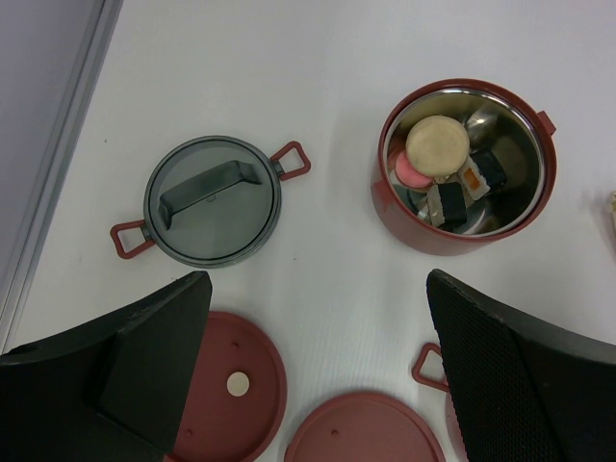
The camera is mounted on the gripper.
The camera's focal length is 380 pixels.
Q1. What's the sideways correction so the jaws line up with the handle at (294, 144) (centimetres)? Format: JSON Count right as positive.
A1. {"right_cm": -2.4}

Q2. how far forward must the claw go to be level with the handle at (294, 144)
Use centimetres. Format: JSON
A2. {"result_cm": 25.3}

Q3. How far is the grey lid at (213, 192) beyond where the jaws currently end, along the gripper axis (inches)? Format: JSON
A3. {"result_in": 6.9}

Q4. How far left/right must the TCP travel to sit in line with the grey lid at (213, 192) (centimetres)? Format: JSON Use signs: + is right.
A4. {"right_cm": -9.7}

